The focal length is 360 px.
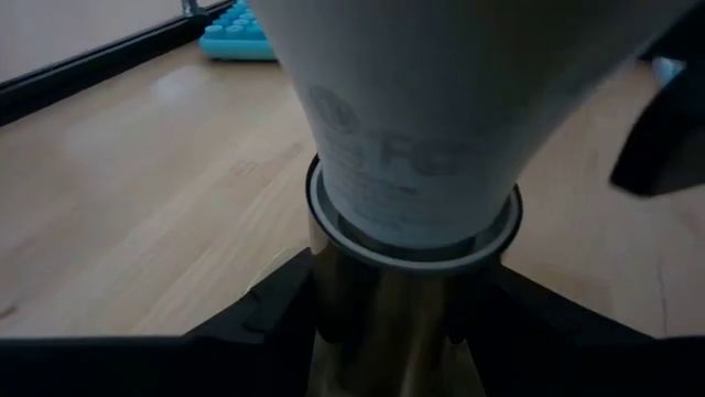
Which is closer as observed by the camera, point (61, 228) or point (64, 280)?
point (64, 280)

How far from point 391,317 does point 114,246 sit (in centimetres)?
15.4

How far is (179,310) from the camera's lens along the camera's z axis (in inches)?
5.61

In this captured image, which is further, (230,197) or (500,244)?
(230,197)

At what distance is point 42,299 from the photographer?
14.7 centimetres

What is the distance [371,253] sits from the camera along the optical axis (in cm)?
6.5

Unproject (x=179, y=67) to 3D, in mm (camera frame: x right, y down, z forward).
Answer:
(-160, -121, 320)

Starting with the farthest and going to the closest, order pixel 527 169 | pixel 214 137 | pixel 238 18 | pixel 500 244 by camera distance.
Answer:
pixel 238 18, pixel 214 137, pixel 527 169, pixel 500 244

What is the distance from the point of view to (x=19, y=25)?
1.197ft

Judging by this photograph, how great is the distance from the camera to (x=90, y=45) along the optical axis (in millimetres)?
350

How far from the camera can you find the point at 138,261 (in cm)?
16.1

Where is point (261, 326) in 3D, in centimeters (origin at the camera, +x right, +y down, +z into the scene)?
(-1.6, 2.1, 6.1)

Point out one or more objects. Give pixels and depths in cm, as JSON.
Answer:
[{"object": "brass-coloured socket", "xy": [379, 320], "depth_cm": 7.5}]

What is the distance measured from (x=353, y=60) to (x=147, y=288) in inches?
5.90

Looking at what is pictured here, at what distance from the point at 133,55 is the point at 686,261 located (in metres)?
0.419

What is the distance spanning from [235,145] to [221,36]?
143 mm

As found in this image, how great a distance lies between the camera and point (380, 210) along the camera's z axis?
2.36 inches

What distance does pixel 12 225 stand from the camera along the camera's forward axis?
0.179 metres
